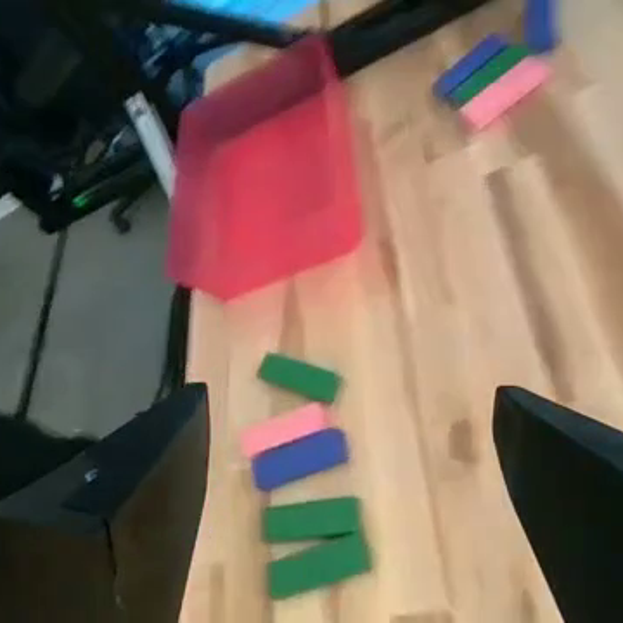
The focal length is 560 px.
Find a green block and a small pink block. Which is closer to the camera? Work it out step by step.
Green block: at (334, 561), depth ≈ 37.6 cm
Small pink block: at (523, 78), depth ≈ 49.5 cm
Compare the depths: 37.6 < 49.5
Answer: green block
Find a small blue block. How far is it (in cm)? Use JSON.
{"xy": [315, 452], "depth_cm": 42.5}
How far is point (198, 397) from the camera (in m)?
0.097
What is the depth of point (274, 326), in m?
0.521
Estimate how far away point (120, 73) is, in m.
0.619
